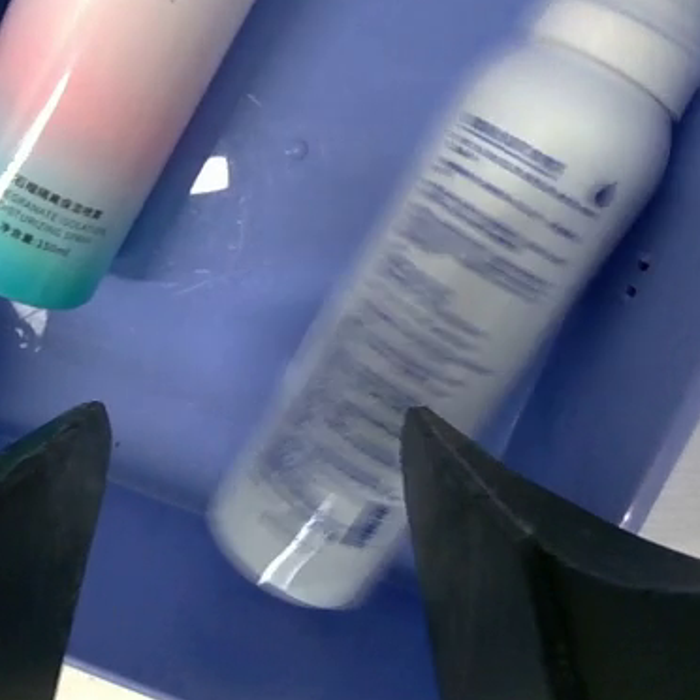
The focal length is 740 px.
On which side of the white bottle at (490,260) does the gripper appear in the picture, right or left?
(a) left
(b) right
(a) left
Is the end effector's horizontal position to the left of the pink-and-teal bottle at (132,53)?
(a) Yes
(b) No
(b) No
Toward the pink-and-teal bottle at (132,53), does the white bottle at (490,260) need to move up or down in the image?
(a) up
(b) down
(a) up
